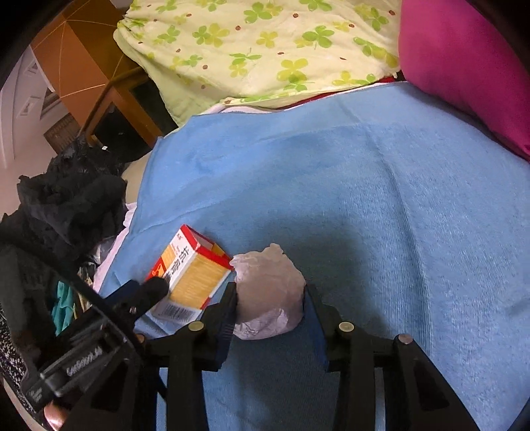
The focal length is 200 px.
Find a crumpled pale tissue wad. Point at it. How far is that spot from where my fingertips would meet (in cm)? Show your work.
Where the fingertips would meet: pixel (269, 290), depth ≈ 12.9 cm
Crumpled pale tissue wad: pixel (270, 295), depth ≈ 10.8 cm
Forward = object depth − fingertip depth = 10.8 − 12.9 = -2.1 cm
Right of the fingertips ≈ 0.0 cm
Down from the fingertips ≈ -0.3 cm
Total distance = √(forward² + right² + down²) = √((-2.1)² + 0.0² + (-0.3)²) = 2.1 cm
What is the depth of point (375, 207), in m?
0.143
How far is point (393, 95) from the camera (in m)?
0.259
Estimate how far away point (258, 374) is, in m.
0.113
